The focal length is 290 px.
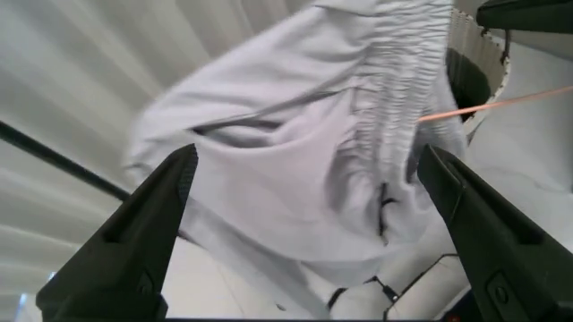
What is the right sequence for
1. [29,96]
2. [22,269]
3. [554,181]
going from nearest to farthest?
[29,96]
[554,181]
[22,269]

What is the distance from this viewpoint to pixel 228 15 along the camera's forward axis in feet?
3.710

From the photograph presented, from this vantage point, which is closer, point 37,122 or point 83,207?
point 37,122

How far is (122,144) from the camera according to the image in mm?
1236

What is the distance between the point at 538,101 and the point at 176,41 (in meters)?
1.505

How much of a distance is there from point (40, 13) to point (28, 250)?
39.21 inches

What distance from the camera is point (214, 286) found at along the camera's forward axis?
4.008ft

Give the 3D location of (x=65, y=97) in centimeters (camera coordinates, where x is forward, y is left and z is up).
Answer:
(99.6, 76.9, 22.6)

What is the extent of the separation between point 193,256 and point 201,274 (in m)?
0.094

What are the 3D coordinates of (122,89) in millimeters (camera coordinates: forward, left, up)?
(1095, 625, 275)

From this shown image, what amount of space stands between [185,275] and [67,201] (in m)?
0.614

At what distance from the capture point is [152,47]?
1059 mm

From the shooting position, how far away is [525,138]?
1165 mm

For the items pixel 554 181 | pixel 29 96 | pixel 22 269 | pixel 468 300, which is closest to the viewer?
pixel 468 300

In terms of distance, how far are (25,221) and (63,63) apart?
0.707 meters

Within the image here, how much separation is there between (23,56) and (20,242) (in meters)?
0.823

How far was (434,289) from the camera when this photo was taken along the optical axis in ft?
2.625

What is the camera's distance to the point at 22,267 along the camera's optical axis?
1.262 m

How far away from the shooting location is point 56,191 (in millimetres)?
1194

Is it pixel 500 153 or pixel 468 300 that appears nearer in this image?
pixel 468 300

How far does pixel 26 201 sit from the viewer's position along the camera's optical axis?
116.4 centimetres

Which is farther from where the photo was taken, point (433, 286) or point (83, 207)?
point (83, 207)

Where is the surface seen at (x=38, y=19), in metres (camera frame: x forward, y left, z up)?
(0.825, 0.715, 0.413)
